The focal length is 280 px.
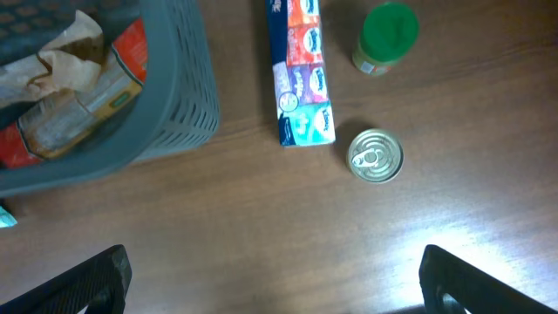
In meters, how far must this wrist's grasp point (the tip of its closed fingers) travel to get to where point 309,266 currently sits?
0.36

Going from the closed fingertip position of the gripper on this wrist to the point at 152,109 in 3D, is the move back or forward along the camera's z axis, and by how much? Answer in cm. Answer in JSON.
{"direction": "forward", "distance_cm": 6.7}

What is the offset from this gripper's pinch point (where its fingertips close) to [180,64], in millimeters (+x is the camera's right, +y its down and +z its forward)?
(-56, -89, 71)

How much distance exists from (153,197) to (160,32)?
1.135 ft

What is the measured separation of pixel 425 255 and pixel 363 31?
1.058 ft

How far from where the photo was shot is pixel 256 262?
43.5 centimetres

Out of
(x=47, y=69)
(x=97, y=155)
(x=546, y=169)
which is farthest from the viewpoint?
(x=546, y=169)

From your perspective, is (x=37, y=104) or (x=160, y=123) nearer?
(x=160, y=123)

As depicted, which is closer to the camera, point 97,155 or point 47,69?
point 97,155

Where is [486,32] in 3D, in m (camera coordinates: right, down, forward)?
(0.311, -0.183, 0.414)

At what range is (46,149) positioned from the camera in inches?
15.69

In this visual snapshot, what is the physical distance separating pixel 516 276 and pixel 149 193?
561 mm

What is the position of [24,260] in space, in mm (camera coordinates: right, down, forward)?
(-420, 174, 468)

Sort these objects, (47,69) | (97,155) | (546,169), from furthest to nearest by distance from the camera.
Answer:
(546,169) > (47,69) > (97,155)

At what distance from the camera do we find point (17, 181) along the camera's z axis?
0.17 metres

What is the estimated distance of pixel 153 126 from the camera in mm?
161

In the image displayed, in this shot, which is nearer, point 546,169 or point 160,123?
point 160,123

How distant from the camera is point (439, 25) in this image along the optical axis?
0.42 m

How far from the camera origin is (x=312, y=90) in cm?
37.6

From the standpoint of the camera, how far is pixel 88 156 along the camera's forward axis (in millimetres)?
162

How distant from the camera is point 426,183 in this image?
415mm

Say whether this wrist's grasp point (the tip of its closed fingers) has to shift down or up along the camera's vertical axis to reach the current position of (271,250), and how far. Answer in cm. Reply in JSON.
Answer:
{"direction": "down", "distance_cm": 11.0}

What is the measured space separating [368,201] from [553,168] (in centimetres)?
26.3

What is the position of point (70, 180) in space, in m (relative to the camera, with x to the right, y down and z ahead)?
(-0.120, 0.014, 0.164)

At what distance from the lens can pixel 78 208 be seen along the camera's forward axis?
46.2cm

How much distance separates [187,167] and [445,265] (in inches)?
16.30

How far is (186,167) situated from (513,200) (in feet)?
1.61
